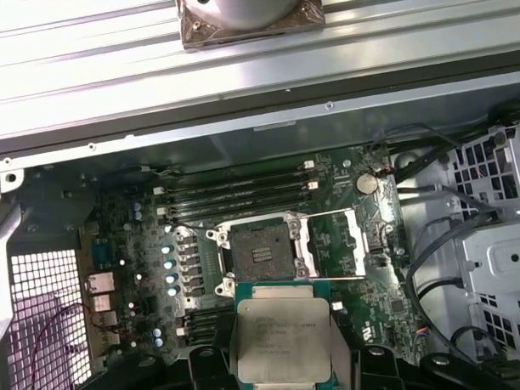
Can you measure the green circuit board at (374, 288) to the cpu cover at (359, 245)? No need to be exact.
3 in
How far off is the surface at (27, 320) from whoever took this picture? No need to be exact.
9 in
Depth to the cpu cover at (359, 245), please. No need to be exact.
11 in
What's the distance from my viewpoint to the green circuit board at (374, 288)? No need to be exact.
13 in
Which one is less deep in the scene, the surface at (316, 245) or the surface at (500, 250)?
the surface at (500, 250)
